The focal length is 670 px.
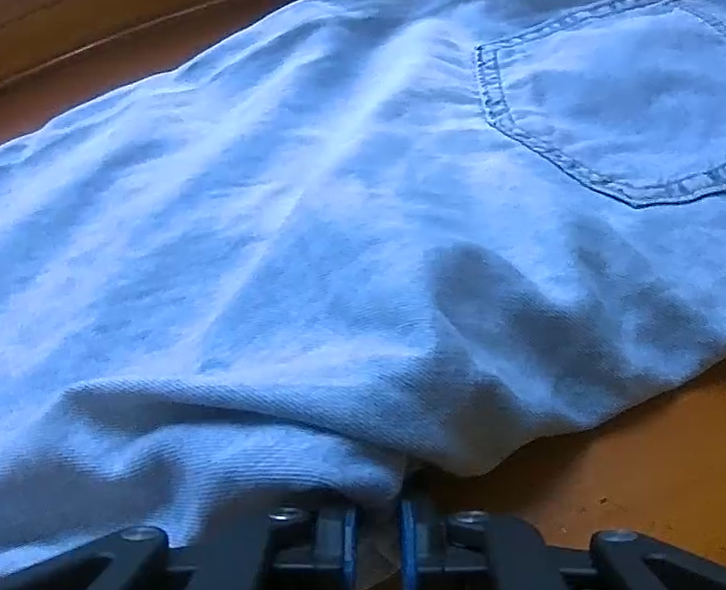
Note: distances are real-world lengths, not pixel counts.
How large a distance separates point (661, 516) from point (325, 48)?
228 mm

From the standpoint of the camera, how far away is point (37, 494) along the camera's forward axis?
0.151 metres

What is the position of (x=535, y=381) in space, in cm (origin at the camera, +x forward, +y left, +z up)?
(17.0, -4.5, -2.2)

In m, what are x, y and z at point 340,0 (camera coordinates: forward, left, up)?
(0.301, 0.011, 0.142)

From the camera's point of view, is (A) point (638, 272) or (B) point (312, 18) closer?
(A) point (638, 272)

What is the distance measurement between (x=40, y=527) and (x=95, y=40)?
0.363 m

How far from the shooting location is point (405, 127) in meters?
0.233

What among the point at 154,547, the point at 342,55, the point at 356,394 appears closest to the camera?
the point at 154,547

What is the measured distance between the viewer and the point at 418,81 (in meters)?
0.252

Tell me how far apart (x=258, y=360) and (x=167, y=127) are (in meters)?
0.148

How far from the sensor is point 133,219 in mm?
237

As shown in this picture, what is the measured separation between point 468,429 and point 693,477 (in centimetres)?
7.0

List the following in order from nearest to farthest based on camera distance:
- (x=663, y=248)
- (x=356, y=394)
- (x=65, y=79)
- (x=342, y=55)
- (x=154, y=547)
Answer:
(x=154, y=547) < (x=356, y=394) < (x=663, y=248) < (x=342, y=55) < (x=65, y=79)

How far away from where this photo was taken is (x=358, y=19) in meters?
0.291

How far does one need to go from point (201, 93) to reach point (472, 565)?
24.9cm

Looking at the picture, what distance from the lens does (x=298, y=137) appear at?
251mm

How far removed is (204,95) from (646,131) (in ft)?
0.616

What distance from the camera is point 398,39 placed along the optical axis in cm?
28.5

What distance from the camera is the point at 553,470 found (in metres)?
0.172

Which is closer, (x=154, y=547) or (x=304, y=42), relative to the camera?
(x=154, y=547)

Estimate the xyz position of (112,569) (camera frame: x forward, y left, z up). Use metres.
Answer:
(0.080, 0.034, -0.037)

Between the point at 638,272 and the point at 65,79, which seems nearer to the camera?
the point at 638,272

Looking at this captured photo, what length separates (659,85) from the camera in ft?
0.777
